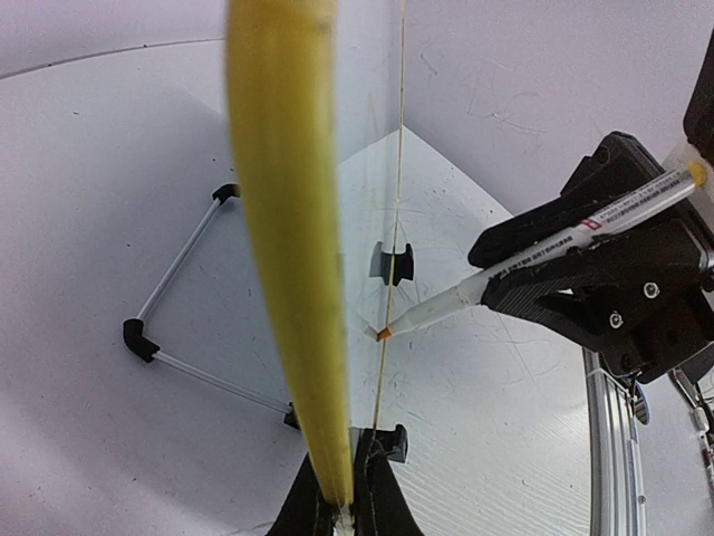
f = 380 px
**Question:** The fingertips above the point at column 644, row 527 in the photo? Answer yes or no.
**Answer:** Yes

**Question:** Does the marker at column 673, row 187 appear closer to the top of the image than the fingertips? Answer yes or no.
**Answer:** Yes

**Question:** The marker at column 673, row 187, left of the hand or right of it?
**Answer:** Right

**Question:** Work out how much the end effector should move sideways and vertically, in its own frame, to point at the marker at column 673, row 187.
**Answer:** Right: 11.0cm, then up: 6.9cm

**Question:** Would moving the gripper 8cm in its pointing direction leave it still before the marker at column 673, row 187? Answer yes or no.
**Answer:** No

